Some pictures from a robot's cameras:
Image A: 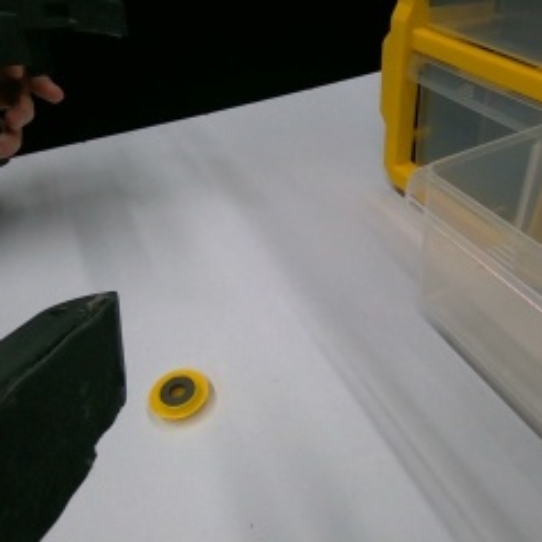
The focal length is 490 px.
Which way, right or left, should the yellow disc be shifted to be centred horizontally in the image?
Right

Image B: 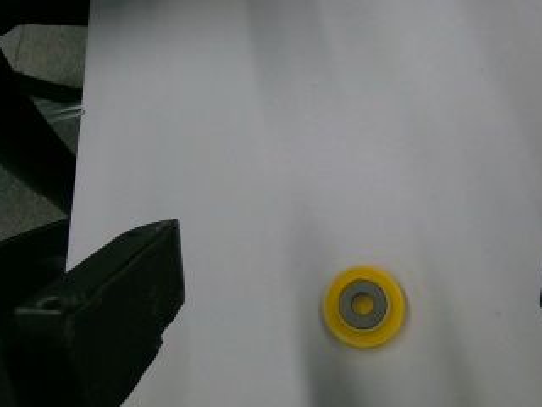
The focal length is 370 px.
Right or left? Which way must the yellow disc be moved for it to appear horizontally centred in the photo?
Left

